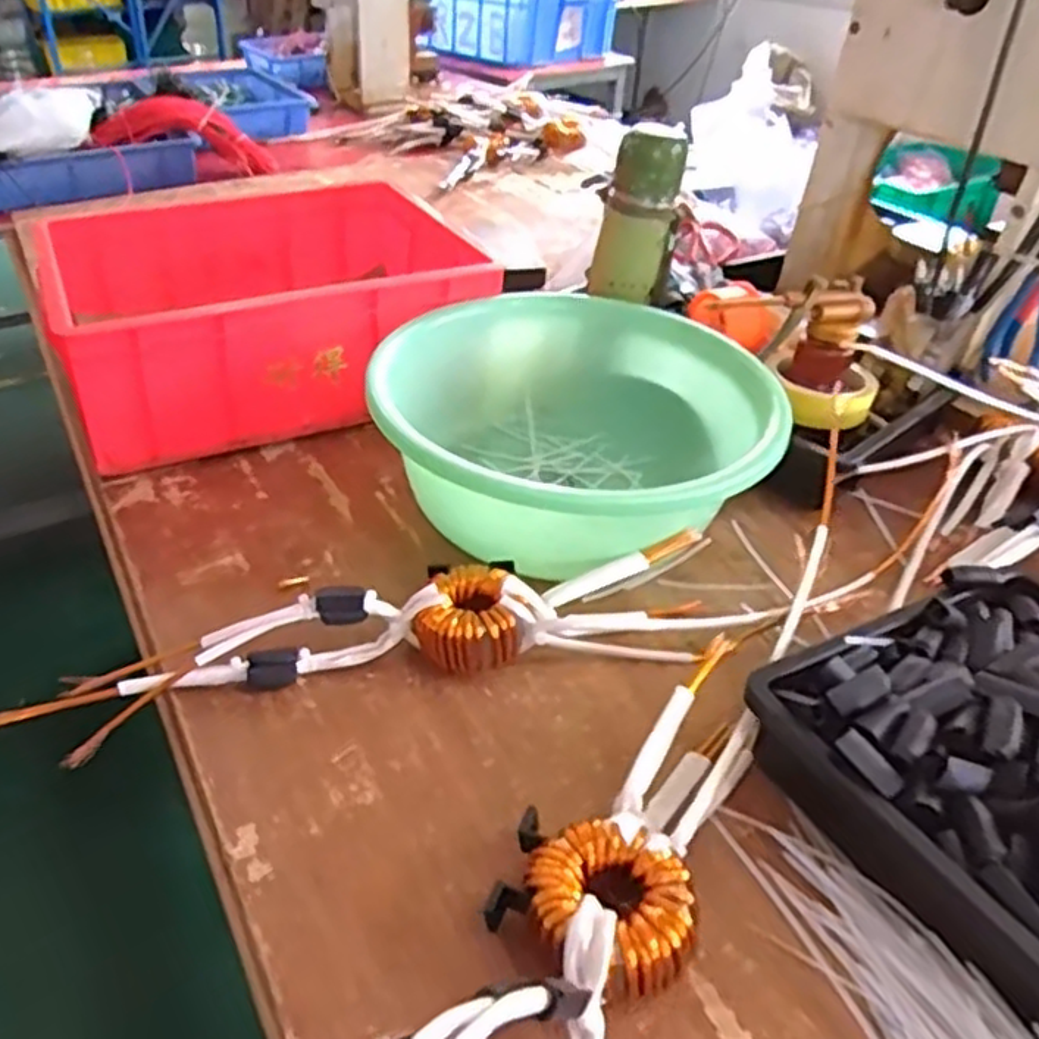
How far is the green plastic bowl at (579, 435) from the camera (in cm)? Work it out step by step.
Edges: (367, 413), (792, 413)
Real span ≈ 35.0 cm
Span in the image = 792 − 367 = 425 px
Focal length ≈ 840 px
Distance from the camera = focal length × real span ÷ span in the image = 840 × 35.0 ÷ 425 = 69.2 cm
